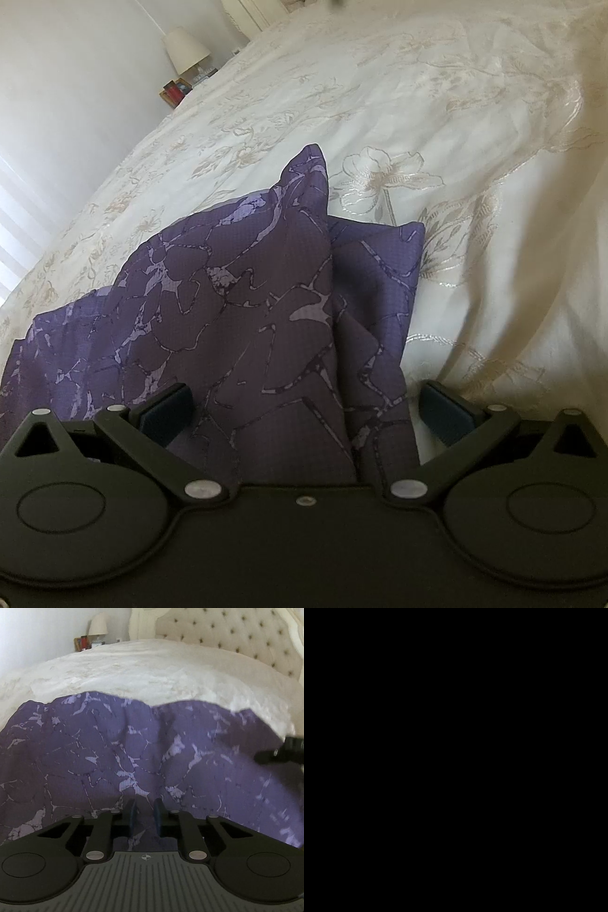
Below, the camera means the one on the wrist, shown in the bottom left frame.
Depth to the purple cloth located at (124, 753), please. ~8 in.
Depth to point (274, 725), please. ~15 in.
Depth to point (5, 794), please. ~5 in.
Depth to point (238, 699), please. ~18 in.
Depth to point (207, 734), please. ~9 in.
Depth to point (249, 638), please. ~36 in.
